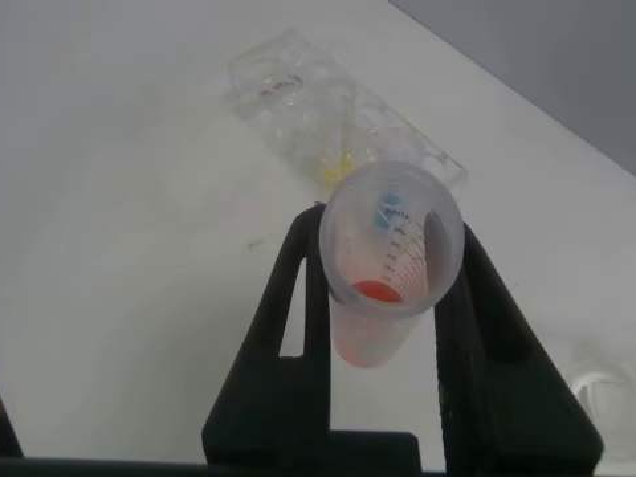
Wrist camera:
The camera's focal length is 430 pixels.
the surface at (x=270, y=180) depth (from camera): 17.5 inches.
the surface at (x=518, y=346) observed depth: 3.2 inches.
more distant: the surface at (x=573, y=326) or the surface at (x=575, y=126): The surface at (x=575, y=126).
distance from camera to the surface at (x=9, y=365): 14.7 inches.
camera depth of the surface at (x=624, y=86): 14.7 inches.
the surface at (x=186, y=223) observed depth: 17.0 inches.
